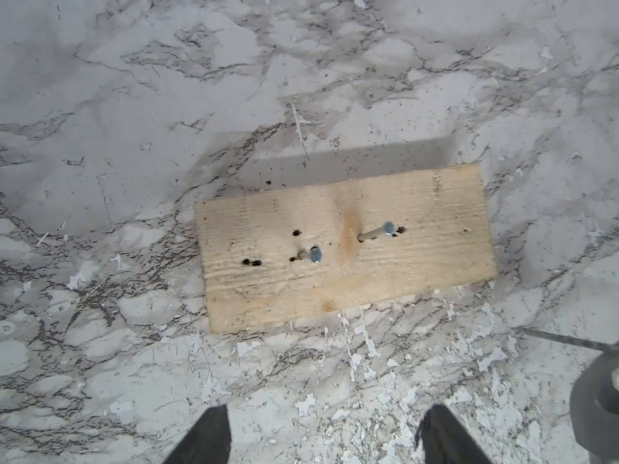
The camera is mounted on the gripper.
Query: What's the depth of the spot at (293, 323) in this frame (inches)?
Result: 10 in
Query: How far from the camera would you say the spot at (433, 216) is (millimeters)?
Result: 228 mm
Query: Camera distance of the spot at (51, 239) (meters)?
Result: 0.23 m
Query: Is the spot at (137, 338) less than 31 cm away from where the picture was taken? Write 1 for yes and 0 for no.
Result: 1
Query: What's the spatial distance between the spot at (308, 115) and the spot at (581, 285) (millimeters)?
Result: 275 mm
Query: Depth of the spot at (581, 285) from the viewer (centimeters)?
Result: 28 cm
